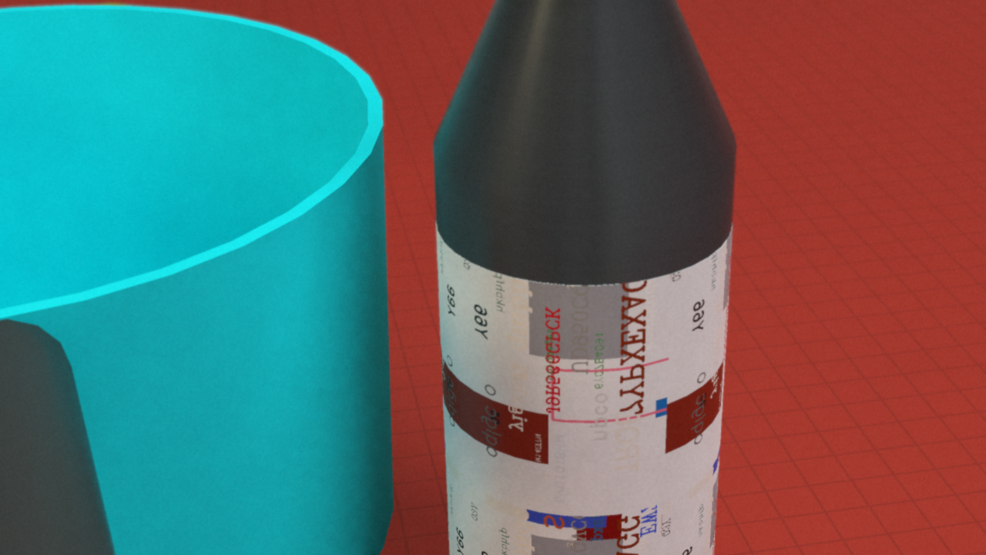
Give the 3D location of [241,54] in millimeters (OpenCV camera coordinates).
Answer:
(-62, -55, 375)

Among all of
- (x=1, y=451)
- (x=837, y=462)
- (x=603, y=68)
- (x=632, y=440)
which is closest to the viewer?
(x=1, y=451)

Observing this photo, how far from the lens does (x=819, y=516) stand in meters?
0.348

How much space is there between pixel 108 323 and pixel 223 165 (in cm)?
14.8

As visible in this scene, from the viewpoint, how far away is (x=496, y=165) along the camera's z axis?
0.827 ft

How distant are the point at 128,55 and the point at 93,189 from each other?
40mm

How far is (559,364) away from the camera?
262 mm

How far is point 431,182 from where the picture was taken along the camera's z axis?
0.519m

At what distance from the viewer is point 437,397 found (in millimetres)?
397

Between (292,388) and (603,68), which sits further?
(292,388)

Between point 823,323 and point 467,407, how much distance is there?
0.584 feet

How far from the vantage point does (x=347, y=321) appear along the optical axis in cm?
29.7

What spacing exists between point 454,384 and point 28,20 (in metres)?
0.173

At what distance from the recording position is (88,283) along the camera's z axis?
0.417 m

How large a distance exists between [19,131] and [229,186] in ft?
0.186

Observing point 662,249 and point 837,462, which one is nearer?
point 662,249

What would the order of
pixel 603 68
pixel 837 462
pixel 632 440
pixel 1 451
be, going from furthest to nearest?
1. pixel 837 462
2. pixel 632 440
3. pixel 603 68
4. pixel 1 451

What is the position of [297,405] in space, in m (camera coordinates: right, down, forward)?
(-0.037, 0.024, 0.287)

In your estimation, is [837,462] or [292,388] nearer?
[292,388]

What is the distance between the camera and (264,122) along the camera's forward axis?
0.379m

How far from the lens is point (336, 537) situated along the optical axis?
0.313 m

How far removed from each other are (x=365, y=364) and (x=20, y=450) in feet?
0.416

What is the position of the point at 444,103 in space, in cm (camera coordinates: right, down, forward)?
(-1.9, -6.6, 58.5)
